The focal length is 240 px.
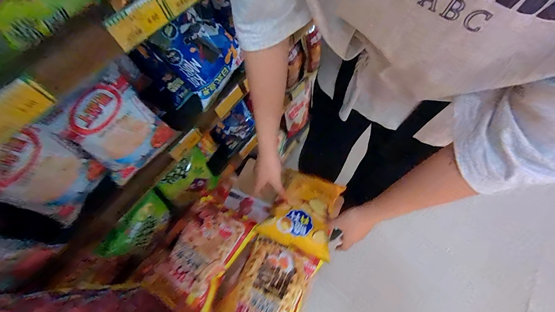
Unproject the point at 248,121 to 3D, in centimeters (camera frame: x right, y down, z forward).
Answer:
(-9.7, -11.6, 79.8)

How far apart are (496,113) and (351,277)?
6.443ft

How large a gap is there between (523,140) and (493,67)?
7.2 cm

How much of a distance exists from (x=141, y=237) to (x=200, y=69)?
16.69 inches

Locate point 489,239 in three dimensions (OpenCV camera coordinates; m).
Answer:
(1.368, 0.536, 1.538)

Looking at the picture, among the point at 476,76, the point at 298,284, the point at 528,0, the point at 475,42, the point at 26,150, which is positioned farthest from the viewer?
the point at 298,284

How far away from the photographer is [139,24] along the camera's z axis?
32.9 cm

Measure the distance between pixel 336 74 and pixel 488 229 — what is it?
1809mm

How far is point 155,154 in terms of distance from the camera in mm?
518

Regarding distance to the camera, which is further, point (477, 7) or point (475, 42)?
point (475, 42)

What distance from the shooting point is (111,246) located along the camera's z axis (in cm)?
52.6

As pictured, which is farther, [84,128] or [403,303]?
[403,303]

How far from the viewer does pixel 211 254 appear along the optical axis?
52.0 cm

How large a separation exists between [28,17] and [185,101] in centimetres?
34.6

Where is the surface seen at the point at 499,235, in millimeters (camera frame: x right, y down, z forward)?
(1412, 507, 1515)

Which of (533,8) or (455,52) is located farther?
(455,52)

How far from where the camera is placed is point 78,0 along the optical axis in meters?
0.281

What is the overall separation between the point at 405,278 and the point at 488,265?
1.619 ft

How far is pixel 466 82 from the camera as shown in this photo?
0.749 ft

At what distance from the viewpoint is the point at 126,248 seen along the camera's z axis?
1.796 feet

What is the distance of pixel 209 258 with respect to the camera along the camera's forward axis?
51.6cm

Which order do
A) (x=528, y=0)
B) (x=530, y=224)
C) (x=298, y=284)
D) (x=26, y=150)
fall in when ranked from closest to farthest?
(x=528, y=0), (x=26, y=150), (x=298, y=284), (x=530, y=224)

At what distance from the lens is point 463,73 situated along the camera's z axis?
0.727 feet
